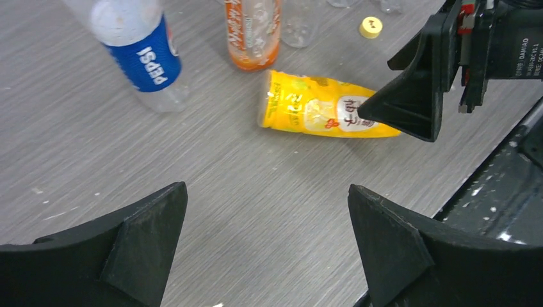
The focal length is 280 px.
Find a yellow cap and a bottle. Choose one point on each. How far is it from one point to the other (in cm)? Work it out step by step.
Yellow cap: at (370, 28), depth ≈ 40.0 cm
Bottle: at (125, 22), depth ≈ 20.5 cm
Gap across the image ≈ 26.7 cm
Depth gap = 40.0 - 20.5 = 19.5 cm
Total distance = √(gap across the image² + depth gap²) = √(26.7² + 19.5²) = 33.1 cm
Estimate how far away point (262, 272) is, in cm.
30.8
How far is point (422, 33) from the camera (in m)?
0.182
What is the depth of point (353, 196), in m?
0.140
